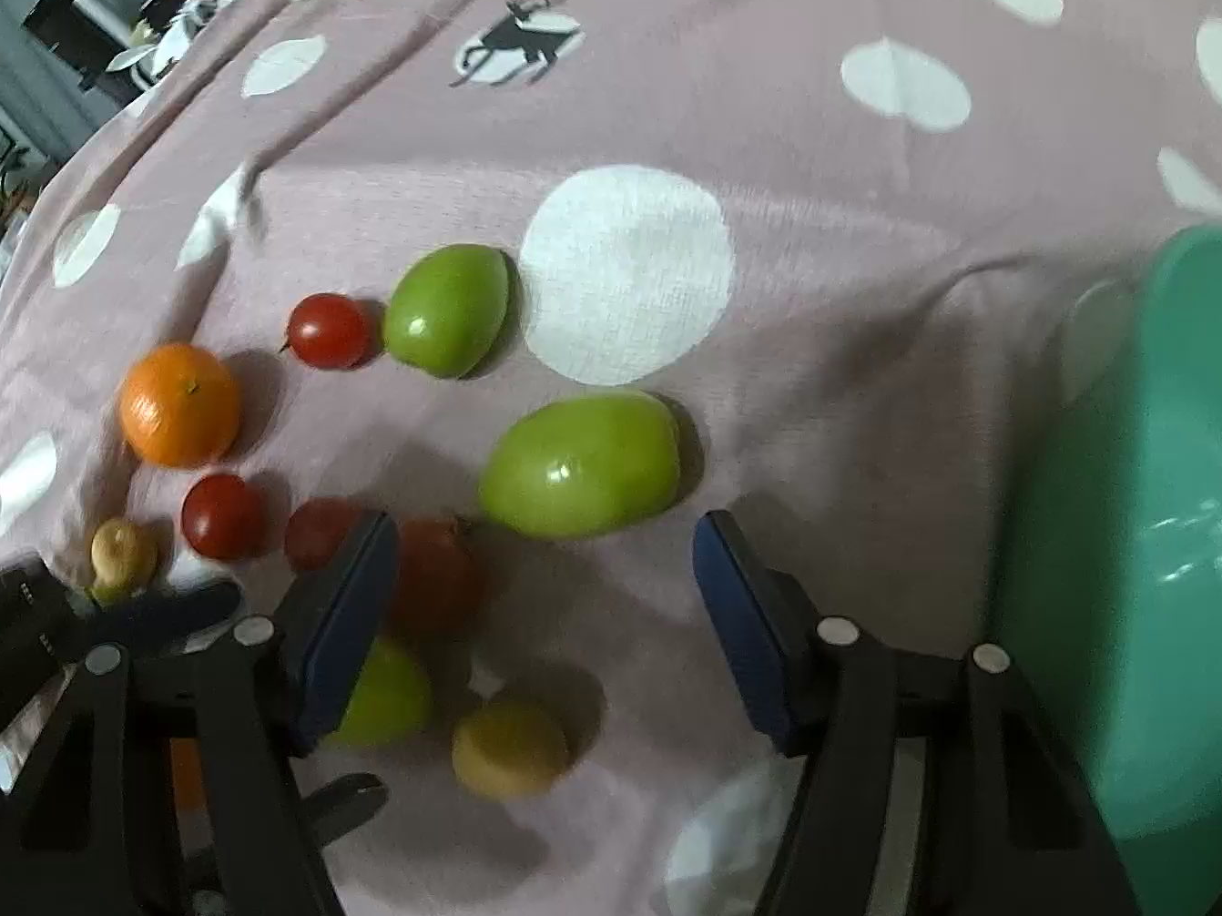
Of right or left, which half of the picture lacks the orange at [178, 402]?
right
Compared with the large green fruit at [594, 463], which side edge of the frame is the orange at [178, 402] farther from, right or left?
right
